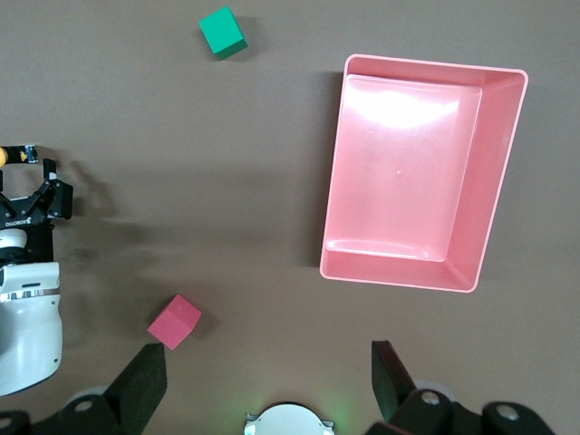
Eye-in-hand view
Input: To push the pink tray at [426, 131] aside, should the gripper travel along the right or left part of the frame?
A) right B) left
Output: A
Input: Where would you grab the pink tray at [426, 131], its left or right side, to pull it in toward the middle of the image?
A) left B) right
Output: A
